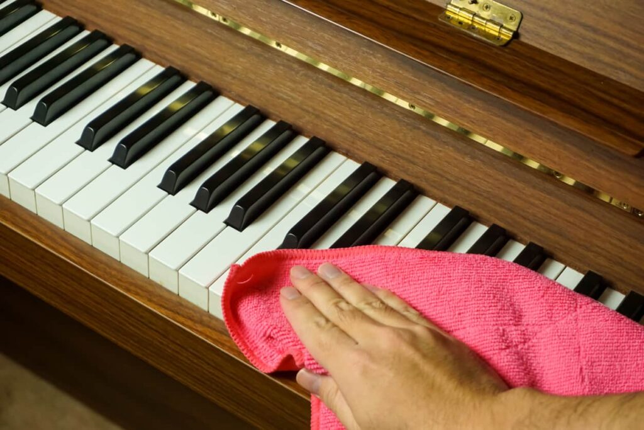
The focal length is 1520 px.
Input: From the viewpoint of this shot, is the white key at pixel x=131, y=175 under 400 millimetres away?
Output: no
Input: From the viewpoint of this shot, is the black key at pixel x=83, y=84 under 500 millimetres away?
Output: no
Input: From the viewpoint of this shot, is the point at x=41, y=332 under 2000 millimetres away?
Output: yes
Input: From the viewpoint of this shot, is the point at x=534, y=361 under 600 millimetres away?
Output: no
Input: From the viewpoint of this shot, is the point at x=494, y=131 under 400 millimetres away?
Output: no
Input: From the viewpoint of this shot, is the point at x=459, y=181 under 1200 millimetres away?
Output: yes
